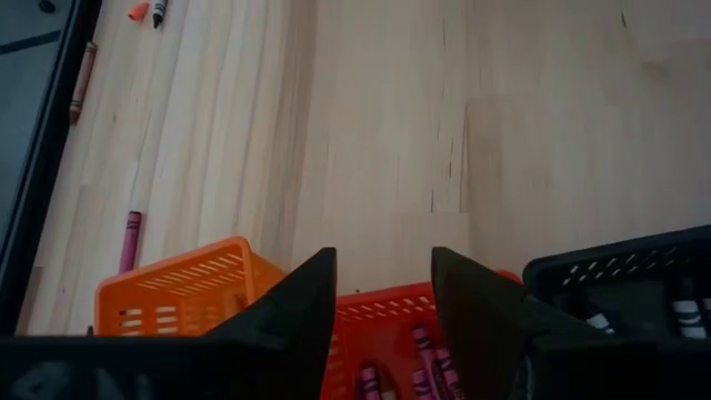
> Report the depth difference of pixel 132,197 with respect to pixel 351,62.
roughly 0.044 metres
> At what distance from the camera does pixel 66,139 appear?
roughly 0.358 metres
> Between pixel 66,139 and pixel 132,197, how far is it?
roughly 0.127 metres
> Which is nearer to us in this shot, pixel 182,31 or pixel 404,69?
pixel 404,69
> How far is pixel 379,169 from where the picture was taken?
roughly 0.236 metres
> Tell me the distance between the camera and pixel 490,177.
roughly 0.211 metres
